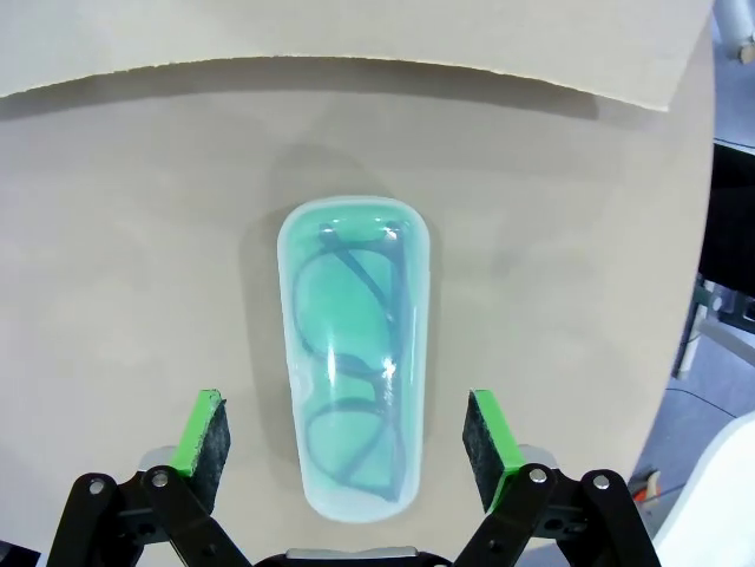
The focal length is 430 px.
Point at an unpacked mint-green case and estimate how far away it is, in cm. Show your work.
Pixel: (348, 343)
Opposite edges: (287, 359), (425, 359)
Apparent span = 425 - 287 = 138 px
Actual span ≈ 6.7 cm
Distance from the camera = focal length * actual span / apparent span = 430 * 6.7 / 138 = 20.9 cm
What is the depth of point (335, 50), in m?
0.130
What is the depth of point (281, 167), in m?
0.172
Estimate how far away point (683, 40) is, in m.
0.128
